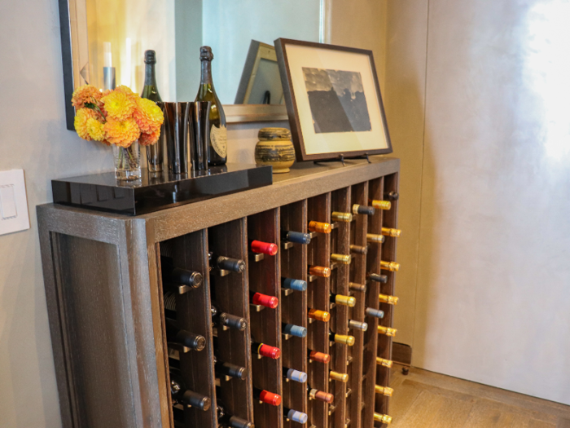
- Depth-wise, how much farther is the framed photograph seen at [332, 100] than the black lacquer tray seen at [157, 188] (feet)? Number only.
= 2.8
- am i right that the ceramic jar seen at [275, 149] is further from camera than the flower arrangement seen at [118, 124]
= Yes.
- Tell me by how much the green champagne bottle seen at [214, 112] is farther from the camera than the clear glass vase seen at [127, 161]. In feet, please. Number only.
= 1.0
